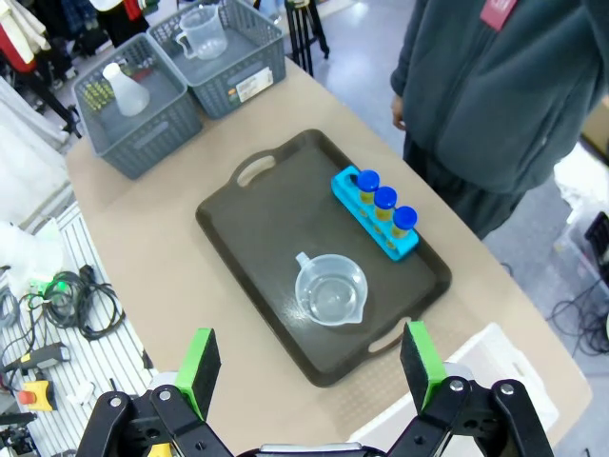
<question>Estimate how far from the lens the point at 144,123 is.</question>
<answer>About 57.2 cm from the camera.</answer>
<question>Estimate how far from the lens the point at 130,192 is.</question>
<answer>About 67.5 cm from the camera.</answer>
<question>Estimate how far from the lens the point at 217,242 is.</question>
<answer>About 60.0 cm from the camera.</answer>
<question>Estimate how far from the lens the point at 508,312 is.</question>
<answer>About 52.3 cm from the camera.</answer>
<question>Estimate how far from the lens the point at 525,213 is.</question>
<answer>About 145.7 cm from the camera.</answer>
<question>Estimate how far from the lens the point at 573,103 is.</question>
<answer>About 34.9 cm from the camera.</answer>
